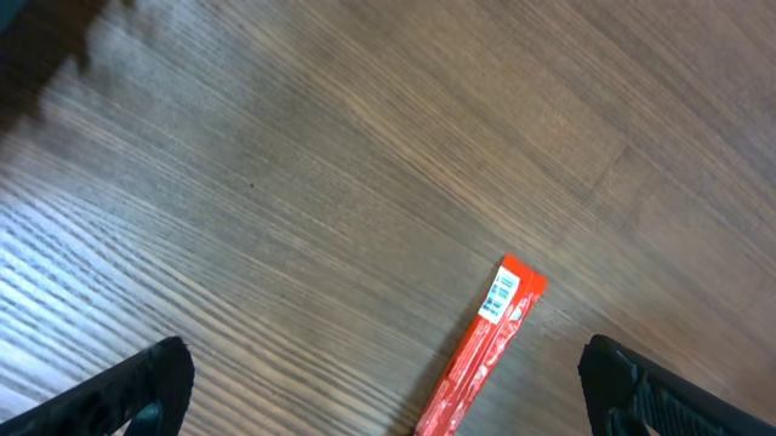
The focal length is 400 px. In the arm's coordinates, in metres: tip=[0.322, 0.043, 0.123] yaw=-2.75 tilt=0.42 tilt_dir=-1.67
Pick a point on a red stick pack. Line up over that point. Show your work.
Red stick pack: at (518, 285)
Spot straight below the gripper: (339, 255)
Offset right in the picture ≈ 0.114 m
Offset up in the picture ≈ -0.022 m
Picture right, in the arm's axes = (cos(yaw), sin(yaw)) = (cos(-2.75), sin(-2.75)) = (-0.924, -0.382)
Picture up, in the arm's axes = (-sin(yaw), cos(yaw)) = (0.382, -0.924)
Move = offset right × picture right + offset up × picture up = 0.114 × (-0.924, -0.382) + (-0.022) × (0.382, -0.924) = (-0.114, -0.023) m
New position = tip + move = (0.322, 0.043) + (-0.114, -0.023) = (0.208, 0.020) m
Distance to move = √((-0.114)² + (-0.023)²) = 0.116 m
Already lined up (within 0.02 m)? 0.116 ≥ 0.02, so no
